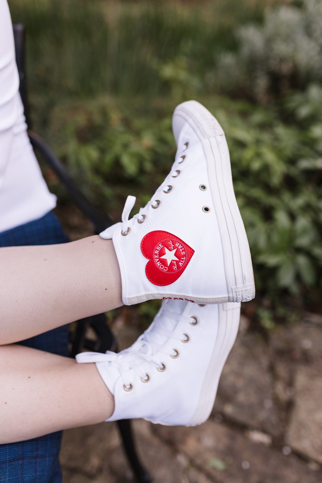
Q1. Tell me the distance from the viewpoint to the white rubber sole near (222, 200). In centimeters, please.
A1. approximately 58.9 cm

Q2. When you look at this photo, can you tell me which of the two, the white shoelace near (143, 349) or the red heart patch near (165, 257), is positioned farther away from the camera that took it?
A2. the white shoelace

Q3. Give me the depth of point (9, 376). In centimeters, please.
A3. approximately 56.9 cm

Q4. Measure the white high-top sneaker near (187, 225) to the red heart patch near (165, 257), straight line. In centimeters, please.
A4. approximately 4.7 cm

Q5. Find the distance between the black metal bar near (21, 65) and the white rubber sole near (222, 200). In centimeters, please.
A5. approximately 40.3 cm

